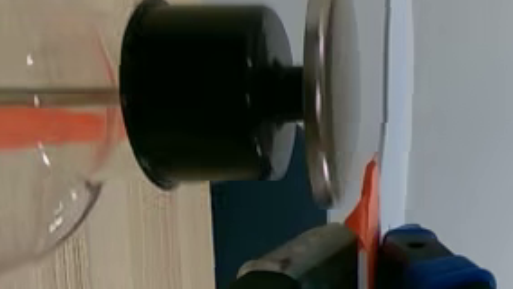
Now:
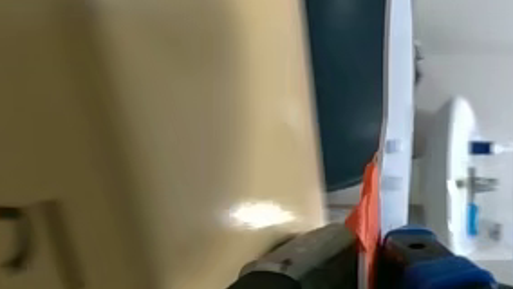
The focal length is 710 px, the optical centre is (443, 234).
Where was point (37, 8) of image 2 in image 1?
out of view
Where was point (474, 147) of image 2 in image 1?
out of view
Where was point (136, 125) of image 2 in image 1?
out of view
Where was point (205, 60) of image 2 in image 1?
out of view
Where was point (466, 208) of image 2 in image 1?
out of view
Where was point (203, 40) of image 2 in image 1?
out of view
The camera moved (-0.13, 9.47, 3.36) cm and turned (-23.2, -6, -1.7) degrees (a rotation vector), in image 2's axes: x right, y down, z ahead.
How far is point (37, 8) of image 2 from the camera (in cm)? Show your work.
Same point in image 1: out of view, so can't triangulate
Depth by eye ≈ 11.5 cm
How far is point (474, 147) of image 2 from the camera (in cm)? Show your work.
Same point in image 1: out of view, so can't triangulate
Depth by eye ≈ 260.0 cm
